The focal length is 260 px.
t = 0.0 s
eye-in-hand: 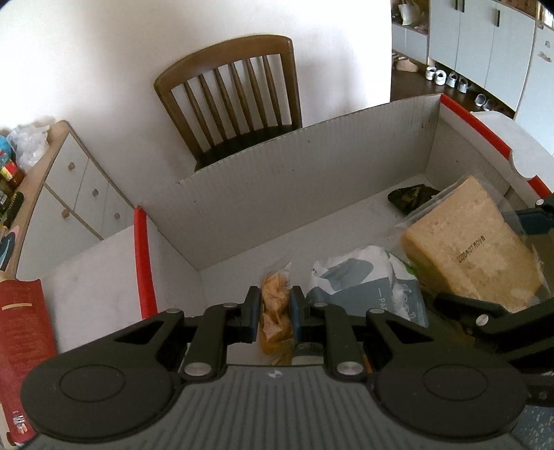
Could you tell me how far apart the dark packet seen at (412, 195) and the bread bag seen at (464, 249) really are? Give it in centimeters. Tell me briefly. Somewhere around 11.1 cm.
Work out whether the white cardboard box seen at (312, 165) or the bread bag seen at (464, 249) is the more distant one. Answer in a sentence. The white cardboard box sits farther back.
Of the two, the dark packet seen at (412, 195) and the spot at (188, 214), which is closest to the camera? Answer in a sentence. The spot at (188, 214) is closer to the camera.
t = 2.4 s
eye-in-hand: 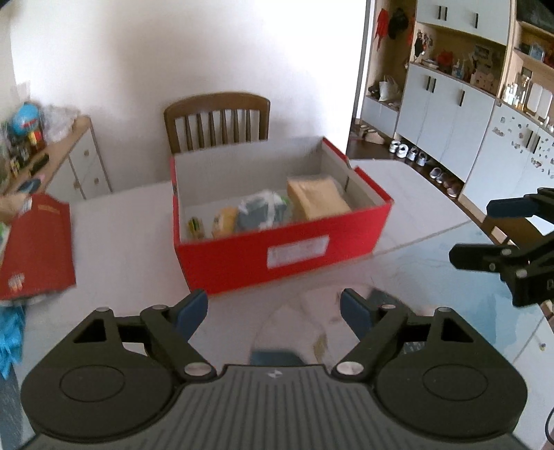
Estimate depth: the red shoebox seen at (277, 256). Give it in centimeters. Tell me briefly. About 31.0 cm.
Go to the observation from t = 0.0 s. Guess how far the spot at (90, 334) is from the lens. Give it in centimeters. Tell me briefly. Maybe 23.2 cm.
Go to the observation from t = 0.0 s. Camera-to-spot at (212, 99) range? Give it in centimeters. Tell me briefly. Roughly 78.7 cm from the viewpoint.
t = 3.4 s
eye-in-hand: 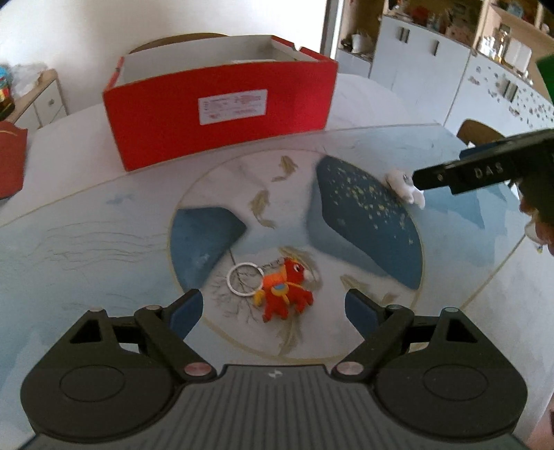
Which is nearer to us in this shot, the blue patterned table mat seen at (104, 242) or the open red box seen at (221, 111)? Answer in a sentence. I'd say the blue patterned table mat.
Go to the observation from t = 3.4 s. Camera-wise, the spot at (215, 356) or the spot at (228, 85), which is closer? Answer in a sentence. The spot at (215, 356) is nearer.
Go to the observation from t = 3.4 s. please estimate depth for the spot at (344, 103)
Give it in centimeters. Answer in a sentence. It's roughly 43.1 cm from the lens.
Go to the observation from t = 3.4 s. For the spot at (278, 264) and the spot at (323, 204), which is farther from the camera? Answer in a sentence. I think the spot at (323, 204).
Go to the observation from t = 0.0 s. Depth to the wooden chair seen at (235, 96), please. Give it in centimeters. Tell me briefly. About 81.3 cm.
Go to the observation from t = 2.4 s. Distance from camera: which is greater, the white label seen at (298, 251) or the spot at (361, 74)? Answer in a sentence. The spot at (361, 74), it's more distant.
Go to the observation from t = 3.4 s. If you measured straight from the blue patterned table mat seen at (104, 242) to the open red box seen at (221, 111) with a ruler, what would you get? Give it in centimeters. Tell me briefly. Straight line: 18.9 cm.
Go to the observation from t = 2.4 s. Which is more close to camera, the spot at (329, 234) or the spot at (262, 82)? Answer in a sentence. The spot at (329, 234) is closest.
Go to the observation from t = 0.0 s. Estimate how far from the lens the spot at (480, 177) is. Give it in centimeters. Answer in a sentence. Its depth is about 17.1 cm.
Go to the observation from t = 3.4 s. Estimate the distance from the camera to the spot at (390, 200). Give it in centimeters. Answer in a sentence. The camera is 27.0 cm from the spot at (390, 200).
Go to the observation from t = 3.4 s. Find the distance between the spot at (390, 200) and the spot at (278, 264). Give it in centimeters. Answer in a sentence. It's about 15.3 cm.
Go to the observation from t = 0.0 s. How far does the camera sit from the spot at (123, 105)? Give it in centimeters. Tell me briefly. Roughly 69.0 cm.
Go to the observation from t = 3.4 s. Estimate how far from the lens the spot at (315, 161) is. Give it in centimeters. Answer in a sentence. That's 30.2 cm.
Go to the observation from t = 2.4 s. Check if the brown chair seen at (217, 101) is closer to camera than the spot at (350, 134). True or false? true
